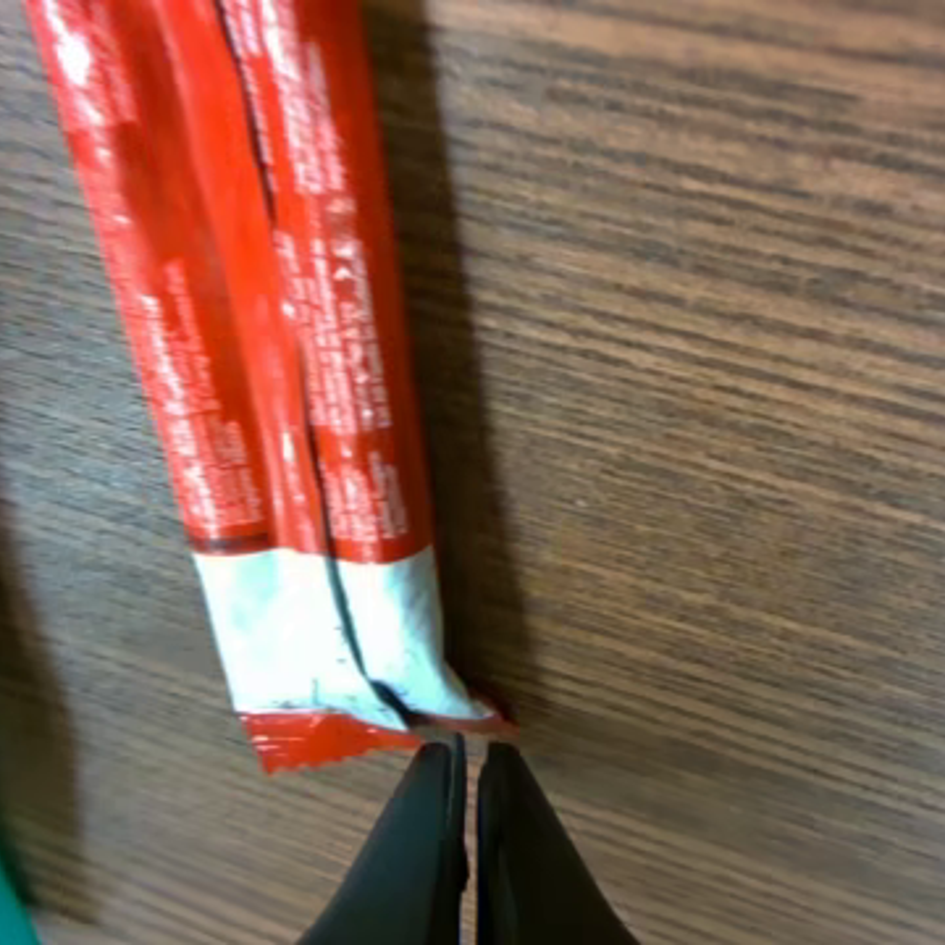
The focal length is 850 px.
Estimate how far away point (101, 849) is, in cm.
13.6
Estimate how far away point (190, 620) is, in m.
0.108
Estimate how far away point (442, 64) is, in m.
0.071
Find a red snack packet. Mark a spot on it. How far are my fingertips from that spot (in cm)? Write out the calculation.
Where the fingertips would meet: at (467, 783), depth ≈ 9.5 cm
Red snack packet: at (211, 90), depth ≈ 7.3 cm
Forward = object depth - fingertip depth = 7.3 - 9.5 = -2.2 cm
Right of the fingertips ≈ -2.2 cm
Down from the fingertips ≈ -6.8 cm
Straight-line distance = sqrt(forward^2 + right^2 + down^2) = sqrt((-2.2)^2 + (-2.2)^2 + (-6.8)^2) = 7.5 cm
